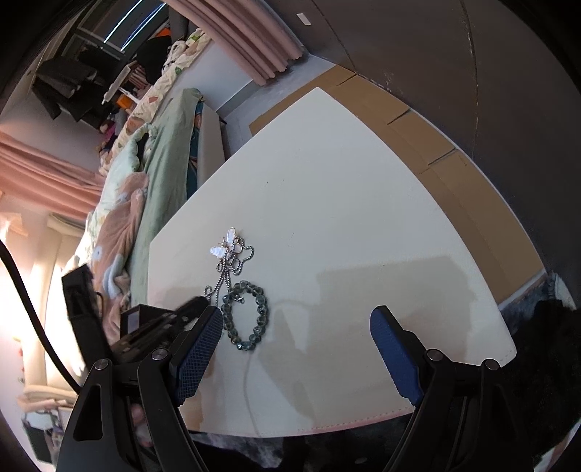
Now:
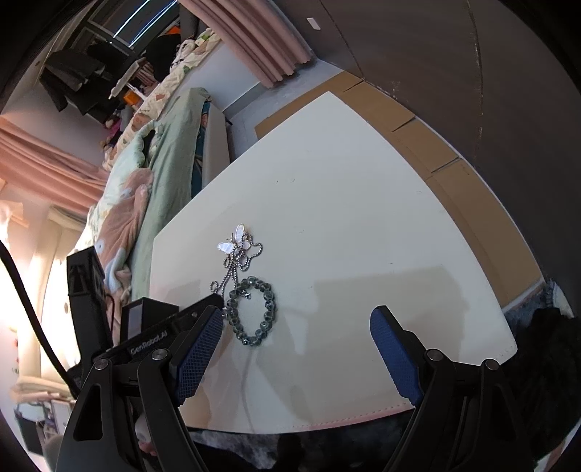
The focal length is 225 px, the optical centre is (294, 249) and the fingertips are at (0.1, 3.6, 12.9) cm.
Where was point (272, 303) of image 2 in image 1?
[264, 308]
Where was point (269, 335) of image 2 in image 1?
[263, 339]
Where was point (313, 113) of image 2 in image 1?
[301, 111]
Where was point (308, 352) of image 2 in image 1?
[310, 349]
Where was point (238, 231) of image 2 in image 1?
[229, 235]
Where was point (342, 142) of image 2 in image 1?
[330, 140]
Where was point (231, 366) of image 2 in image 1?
[228, 370]
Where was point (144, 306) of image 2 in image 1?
[141, 313]
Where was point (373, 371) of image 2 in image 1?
[374, 371]
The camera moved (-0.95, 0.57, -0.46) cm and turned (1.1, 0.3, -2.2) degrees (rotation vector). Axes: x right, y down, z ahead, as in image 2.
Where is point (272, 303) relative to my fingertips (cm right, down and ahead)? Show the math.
In image 1: (264, 308)
Lens distortion: small
Without the rotation = (264, 308) rotated by (-1.1, -0.3, 2.2) degrees = (260, 311)
Shift in x = 260 − 272 = -12 px
Pixels from centre = 260 − 294 = -34 px
Depth = (focal length × move right − pixels from centre × move ahead) / shift = (225 × (-0.95) − (-34) × (-0.46)) / (-12) = (-213.75 − 15.64) / (-12) = -229.39 / (-12) = 19.1 cm
Right of the camera = (x − centre x) × depth / focal length = (272 − 294) × 19.1 / 225 = -1.9 cm
Down from the camera = (y − centre y) × depth / focal length = (303 − 249) × 19.1 / 225 = 4.6 cm
Offset = (right, down, depth) − fingertips = (-1.9, 4.6, 19.1) − (0.1, 3.6, 12.9) = (-2.0, 1.0, 6.2) cm
Between the fingers? no
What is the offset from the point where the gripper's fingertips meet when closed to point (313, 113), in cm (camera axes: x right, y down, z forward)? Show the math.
In image 1: (301, 111)
Lens distortion: too large to triangulate
Depth ≈ 26.1 cm
Right of the camera ≈ 2.6 cm
Down from the camera ≈ -18.3 cm
Offset = (right, down, depth) − fingertips = (2.6, -18.3, 26.1) − (0.1, 3.6, 12.9) = (2.5, -21.9, 13.2) cm
Between the fingers? no
